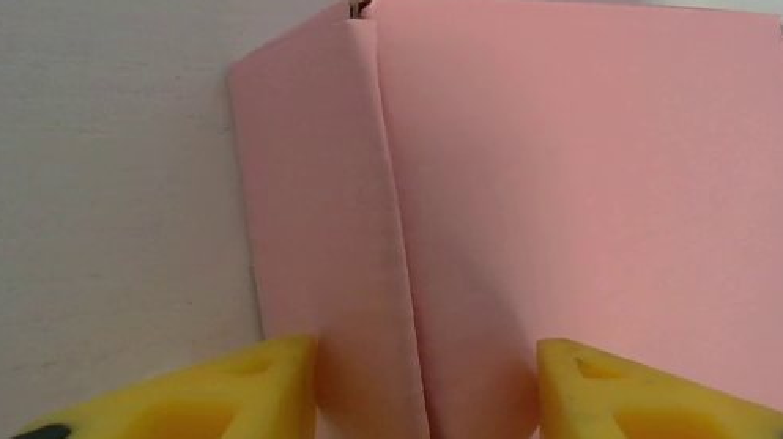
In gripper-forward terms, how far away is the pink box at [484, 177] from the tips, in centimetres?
1.1 centimetres.
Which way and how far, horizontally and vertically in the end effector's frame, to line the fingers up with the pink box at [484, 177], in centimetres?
Right by 0.8 centimetres; up by 2.7 centimetres.
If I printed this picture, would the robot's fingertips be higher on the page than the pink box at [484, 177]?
No.
